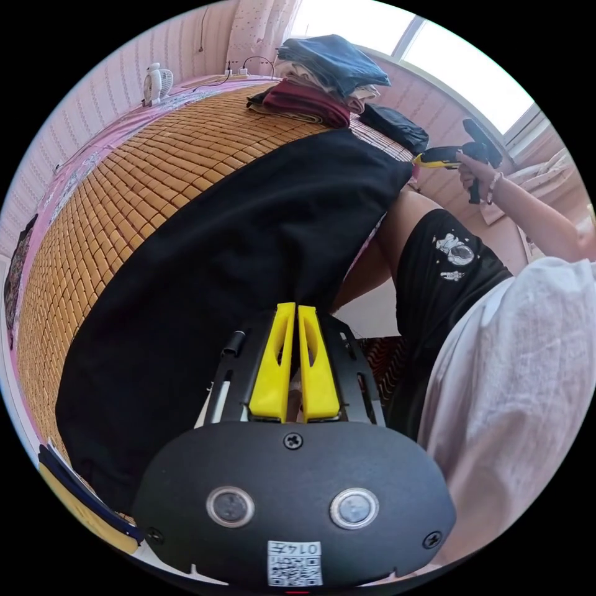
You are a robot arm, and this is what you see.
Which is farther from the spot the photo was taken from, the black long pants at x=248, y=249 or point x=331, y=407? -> The black long pants at x=248, y=249 is further.
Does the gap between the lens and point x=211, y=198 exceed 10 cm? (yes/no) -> yes
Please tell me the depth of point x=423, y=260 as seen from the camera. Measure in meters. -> Close to 0.244 m.
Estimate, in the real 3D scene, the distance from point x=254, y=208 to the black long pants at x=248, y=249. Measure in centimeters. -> ~6.7 cm
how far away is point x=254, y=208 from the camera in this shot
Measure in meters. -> 0.224 m from the camera.
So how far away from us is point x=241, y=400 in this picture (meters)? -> 0.061 m from the camera.
